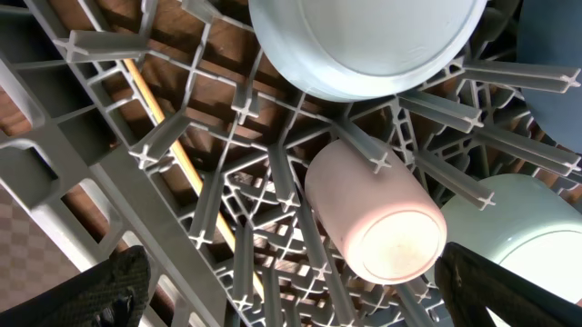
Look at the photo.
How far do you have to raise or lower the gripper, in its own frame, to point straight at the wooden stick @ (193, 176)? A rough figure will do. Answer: 3 cm down
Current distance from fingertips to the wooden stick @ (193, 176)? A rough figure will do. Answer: About 15 cm
